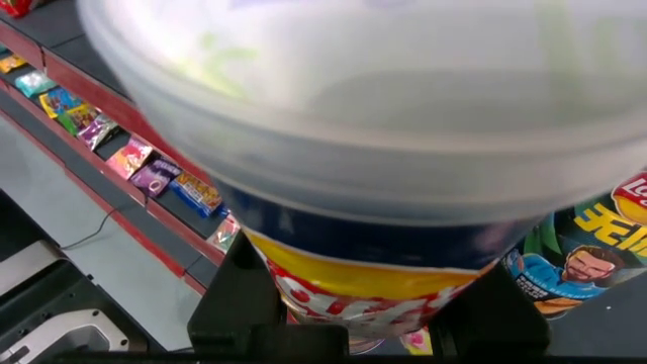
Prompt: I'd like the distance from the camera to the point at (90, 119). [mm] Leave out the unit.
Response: 1007

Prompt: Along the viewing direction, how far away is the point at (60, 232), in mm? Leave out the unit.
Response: 1322

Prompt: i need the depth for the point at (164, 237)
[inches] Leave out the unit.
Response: 48.1

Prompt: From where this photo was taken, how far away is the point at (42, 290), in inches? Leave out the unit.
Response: 16.9

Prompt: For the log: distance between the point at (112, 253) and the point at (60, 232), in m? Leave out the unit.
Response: 0.262

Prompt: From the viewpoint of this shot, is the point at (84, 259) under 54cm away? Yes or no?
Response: No.

